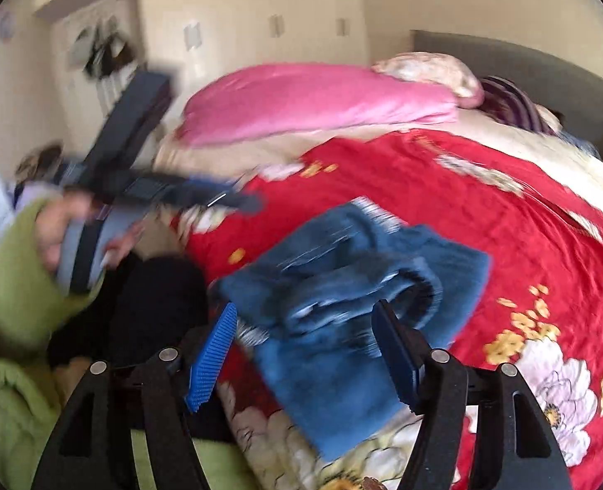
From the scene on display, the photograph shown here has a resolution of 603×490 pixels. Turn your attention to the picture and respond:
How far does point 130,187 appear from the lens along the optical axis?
13.2 centimetres

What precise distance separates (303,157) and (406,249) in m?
0.342

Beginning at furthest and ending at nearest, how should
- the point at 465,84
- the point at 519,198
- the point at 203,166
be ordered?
the point at 465,84
the point at 203,166
the point at 519,198

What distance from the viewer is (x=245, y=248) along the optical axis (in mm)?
310

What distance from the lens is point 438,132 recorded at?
614 millimetres

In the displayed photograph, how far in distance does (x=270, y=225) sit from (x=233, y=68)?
86.63 inches

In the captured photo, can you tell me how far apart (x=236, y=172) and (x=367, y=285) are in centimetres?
42.1

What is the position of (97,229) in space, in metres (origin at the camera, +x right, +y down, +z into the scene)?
(-0.158, -0.012, 0.152)

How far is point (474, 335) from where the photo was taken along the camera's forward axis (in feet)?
0.581

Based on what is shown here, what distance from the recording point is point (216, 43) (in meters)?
1.594

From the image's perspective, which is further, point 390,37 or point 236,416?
point 390,37

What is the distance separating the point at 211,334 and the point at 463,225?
0.331m

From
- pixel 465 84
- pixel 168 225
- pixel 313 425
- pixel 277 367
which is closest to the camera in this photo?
pixel 313 425

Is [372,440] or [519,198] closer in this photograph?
[372,440]

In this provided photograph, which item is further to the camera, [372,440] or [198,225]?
[198,225]

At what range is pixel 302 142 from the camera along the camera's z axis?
627 mm

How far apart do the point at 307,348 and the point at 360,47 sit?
10.340 feet

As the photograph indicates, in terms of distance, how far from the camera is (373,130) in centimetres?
71.7

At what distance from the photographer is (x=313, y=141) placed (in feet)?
2.026

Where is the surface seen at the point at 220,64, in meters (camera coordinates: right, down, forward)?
(-0.699, -1.567, 1.735)

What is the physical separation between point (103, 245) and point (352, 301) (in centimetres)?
20.0

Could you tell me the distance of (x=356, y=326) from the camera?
0.616ft

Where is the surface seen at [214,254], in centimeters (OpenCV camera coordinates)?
(-11.0, 1.2, 31.1)
